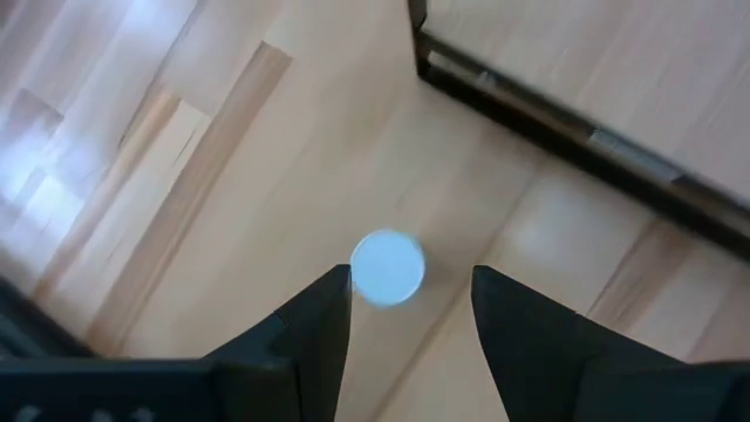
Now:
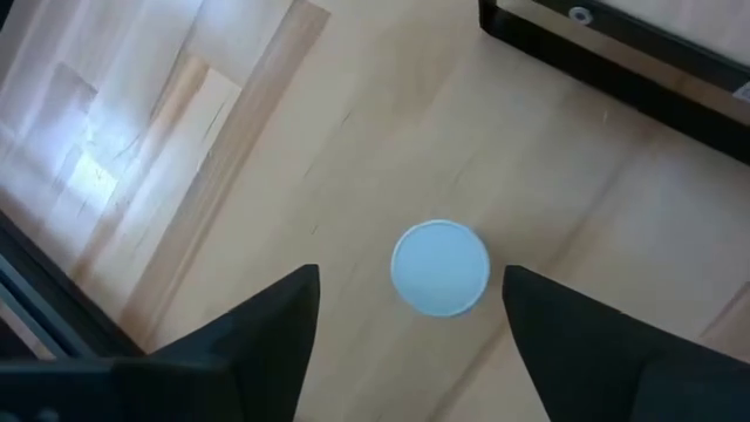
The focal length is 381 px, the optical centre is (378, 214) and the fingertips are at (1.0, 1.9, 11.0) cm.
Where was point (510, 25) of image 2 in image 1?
[440, 76]
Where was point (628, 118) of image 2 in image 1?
[530, 150]
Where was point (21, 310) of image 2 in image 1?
out of view
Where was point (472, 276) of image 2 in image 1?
[411, 271]
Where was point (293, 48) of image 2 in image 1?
[259, 86]
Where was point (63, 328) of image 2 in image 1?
[30, 347]
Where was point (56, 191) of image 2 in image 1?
[15, 213]
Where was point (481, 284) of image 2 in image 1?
[418, 276]
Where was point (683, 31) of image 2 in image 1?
[553, 94]
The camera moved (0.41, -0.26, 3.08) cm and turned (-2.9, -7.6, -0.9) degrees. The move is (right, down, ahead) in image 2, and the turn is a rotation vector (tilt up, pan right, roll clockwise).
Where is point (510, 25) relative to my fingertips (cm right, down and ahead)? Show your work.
Match in image 1: (440, 76)
Lens distortion: small, but the parallax is too slight for a reliable depth
Estimated depth ≈ 14.6 cm
Right of the camera = (x - centre x) * depth / focal length = (510 - 378) * 14.6 / 381 = 5.1 cm
Down from the camera = (y - centre y) * depth / focal length = (25 - 214) * 14.6 / 381 = -7.2 cm
Offset = (right, down, depth) - fingertips = (5.1, -7.2, 14.6) - (1.0, 1.9, 11.0) = (4.1, -9.1, 3.6) cm
Is that point where the fingertips would close? no
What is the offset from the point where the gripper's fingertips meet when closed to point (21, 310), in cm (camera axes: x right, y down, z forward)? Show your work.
Match in image 1: out of view, so can't triangulate
Estimated depth ≈ 20.5 cm
Right of the camera ≈ -19.5 cm
Down from the camera ≈ 5.2 cm
Offset = (right, down, depth) - fingertips = (-19.5, 5.2, 20.5) - (1.0, 1.9, 11.0) = (-20.5, 3.3, 9.5) cm
Is that point where the fingertips would close? no
